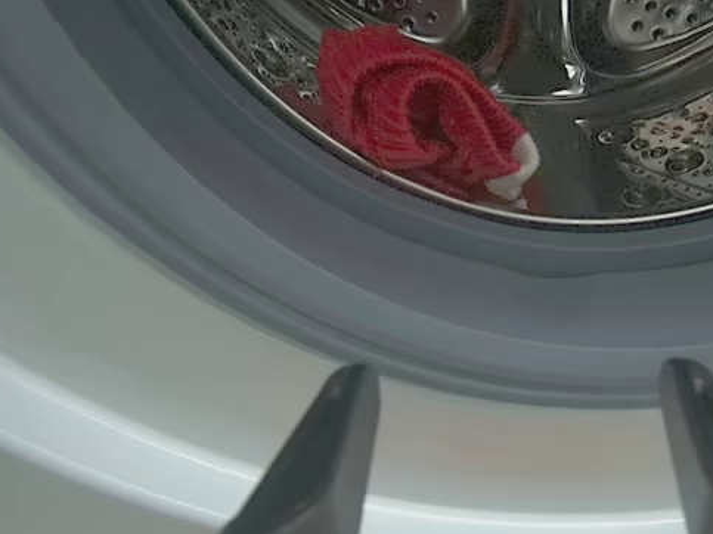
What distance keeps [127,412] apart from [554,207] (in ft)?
0.471

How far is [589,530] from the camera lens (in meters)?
0.243

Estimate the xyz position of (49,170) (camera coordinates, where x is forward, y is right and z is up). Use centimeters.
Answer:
(17.8, -6.7, 2.2)

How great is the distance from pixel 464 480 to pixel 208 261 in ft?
0.366

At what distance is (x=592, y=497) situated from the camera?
0.785 ft

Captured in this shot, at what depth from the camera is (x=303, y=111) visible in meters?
0.232

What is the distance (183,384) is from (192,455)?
0.096 ft

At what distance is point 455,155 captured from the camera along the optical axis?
23.3 cm

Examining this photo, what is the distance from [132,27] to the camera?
0.644ft

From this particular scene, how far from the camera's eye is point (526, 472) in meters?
0.236

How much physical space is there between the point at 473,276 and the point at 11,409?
0.438ft

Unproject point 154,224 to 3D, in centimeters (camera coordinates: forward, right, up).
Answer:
(18.7, -4.7, 1.0)

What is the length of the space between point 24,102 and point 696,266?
17.4 cm

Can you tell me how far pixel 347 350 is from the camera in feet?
0.692

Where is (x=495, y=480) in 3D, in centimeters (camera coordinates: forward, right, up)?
(23.9, 4.5, -7.1)

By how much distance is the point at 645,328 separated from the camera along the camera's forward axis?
192 millimetres

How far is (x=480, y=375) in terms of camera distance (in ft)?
0.683
